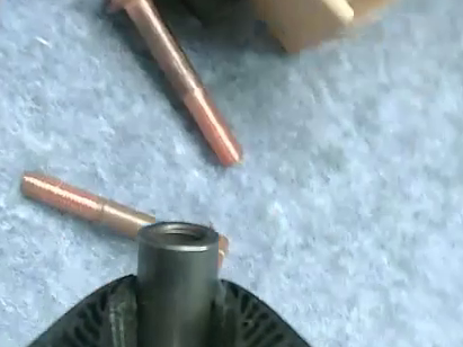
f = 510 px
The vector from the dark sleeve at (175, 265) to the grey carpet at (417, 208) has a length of 0.121 metres.
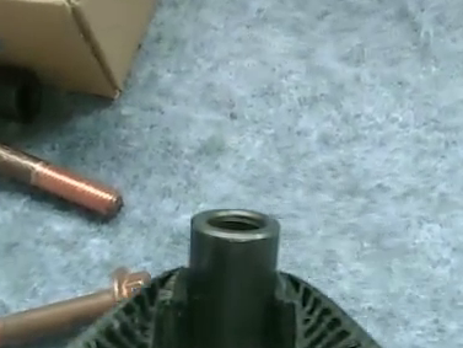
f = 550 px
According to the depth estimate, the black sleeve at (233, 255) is 0.110 metres from the camera.
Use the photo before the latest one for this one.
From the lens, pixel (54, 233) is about 0.178 metres away.
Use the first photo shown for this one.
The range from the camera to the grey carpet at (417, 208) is 0.197 metres.
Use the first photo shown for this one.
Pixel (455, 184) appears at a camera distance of 0.199 metres.
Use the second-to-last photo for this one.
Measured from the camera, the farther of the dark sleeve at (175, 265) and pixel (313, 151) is pixel (313, 151).
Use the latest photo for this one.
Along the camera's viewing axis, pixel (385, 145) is 0.188 metres out.
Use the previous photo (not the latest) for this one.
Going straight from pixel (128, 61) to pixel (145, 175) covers 0.040 metres.
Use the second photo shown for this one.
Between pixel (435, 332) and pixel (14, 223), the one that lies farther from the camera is pixel (14, 223).
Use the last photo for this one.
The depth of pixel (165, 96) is 0.206 metres.
